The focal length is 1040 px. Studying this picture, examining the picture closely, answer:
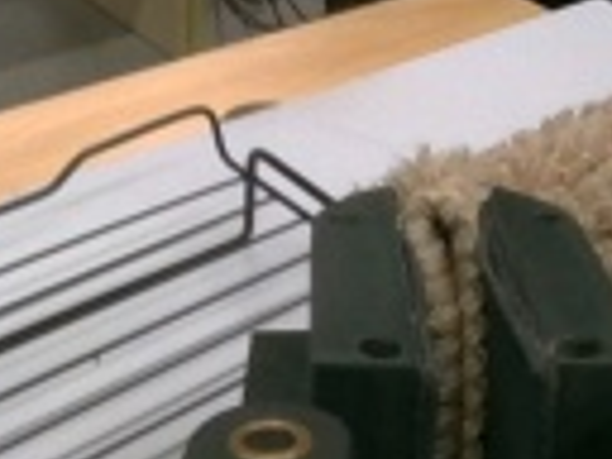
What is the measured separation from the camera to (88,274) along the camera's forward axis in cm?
39.8

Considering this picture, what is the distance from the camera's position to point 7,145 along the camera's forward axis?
1.630 feet

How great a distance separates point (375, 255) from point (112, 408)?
0.878 ft

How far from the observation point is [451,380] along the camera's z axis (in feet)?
0.295

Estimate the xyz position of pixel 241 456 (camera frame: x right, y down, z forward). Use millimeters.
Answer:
(-4, 15, 69)

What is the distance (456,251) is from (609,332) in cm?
2.1

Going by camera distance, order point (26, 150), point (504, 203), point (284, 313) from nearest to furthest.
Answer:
point (504, 203)
point (284, 313)
point (26, 150)

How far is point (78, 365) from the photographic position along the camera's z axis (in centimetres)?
35.8

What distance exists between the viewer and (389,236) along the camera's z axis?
94 millimetres

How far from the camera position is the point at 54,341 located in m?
0.367

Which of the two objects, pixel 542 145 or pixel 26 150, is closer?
pixel 542 145

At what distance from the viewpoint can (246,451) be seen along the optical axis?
0.231 ft

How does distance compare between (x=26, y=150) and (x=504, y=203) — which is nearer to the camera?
(x=504, y=203)

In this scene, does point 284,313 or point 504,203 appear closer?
point 504,203

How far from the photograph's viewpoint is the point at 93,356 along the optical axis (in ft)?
1.189

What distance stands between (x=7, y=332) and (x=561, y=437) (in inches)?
12.63

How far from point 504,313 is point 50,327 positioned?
0.310 m

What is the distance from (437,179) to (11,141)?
43.2 cm

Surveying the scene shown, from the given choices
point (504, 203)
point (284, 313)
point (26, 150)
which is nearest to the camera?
point (504, 203)

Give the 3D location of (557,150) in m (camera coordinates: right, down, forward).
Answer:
(0.026, -0.008, 0.108)

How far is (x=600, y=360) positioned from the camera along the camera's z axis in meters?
0.072

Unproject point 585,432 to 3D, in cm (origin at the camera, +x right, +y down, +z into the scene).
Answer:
(2.0, 1.4, 7.3)

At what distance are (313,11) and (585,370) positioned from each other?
6.540 feet
